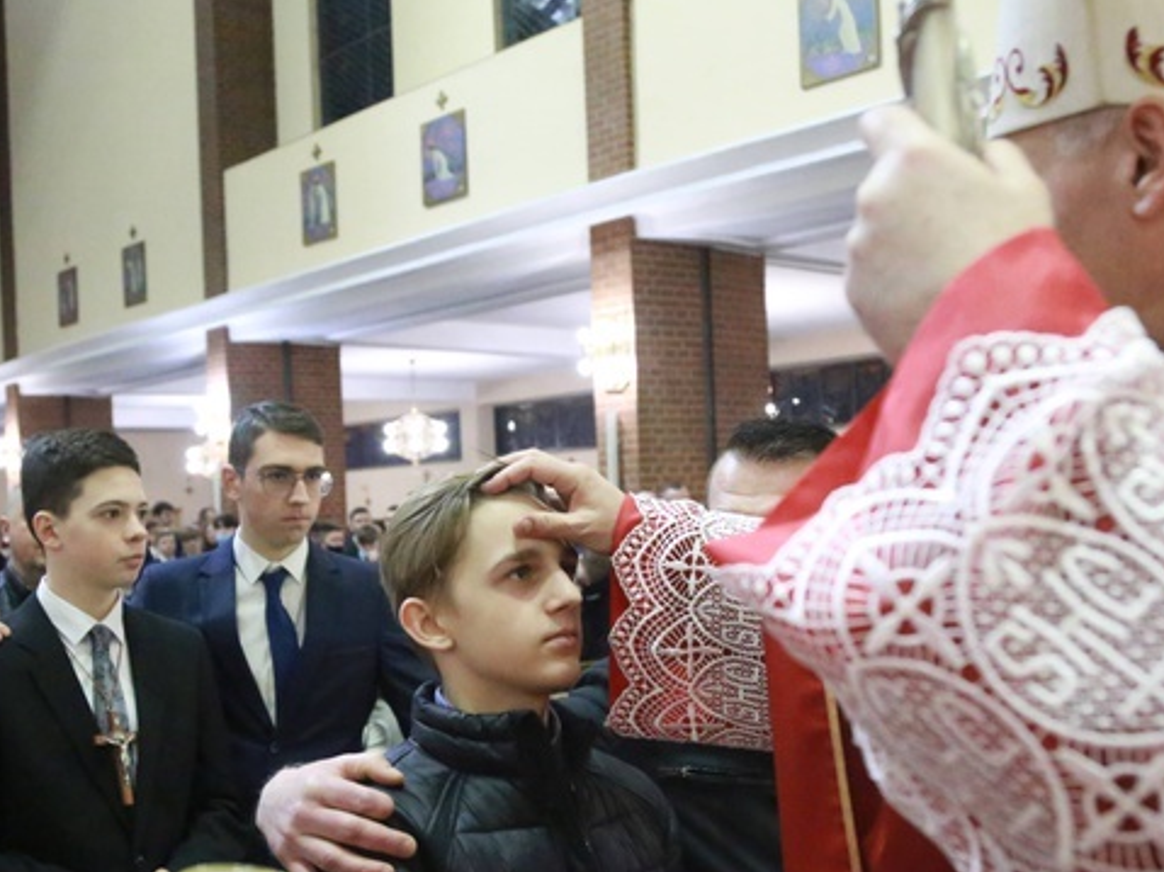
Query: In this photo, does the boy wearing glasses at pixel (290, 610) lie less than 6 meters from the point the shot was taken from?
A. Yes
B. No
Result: A
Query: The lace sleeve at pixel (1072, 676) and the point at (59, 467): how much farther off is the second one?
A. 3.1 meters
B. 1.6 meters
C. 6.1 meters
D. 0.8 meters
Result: B
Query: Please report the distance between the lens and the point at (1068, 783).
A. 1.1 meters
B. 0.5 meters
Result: A
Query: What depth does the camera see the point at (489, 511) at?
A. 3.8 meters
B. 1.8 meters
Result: B
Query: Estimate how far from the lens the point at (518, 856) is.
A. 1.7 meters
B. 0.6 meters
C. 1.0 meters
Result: A
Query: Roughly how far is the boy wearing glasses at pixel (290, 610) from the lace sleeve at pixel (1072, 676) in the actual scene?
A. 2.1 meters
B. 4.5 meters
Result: A
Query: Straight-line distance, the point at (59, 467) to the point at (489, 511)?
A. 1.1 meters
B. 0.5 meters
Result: A
